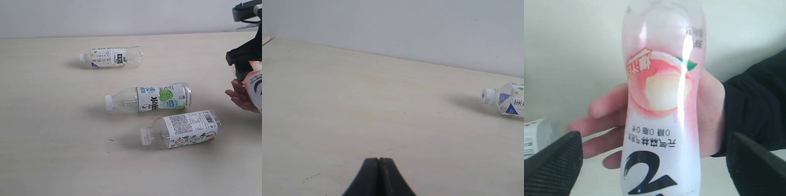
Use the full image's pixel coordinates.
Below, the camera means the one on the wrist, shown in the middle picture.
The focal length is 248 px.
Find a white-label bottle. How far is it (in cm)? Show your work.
Pixel: (516, 101)
Endpoints: (510, 115), (514, 83)
Size in the image = sqrt((514 - 510)^2 + (115 - 83)^2) = 32 px
Physical size: about 6.0 cm
Distance = focal length * physical size / size in the image = 248 * 6.0 / 32 = 46.5 cm
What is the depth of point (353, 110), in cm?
45.7
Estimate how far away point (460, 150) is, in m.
0.399
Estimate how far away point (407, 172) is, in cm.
35.0
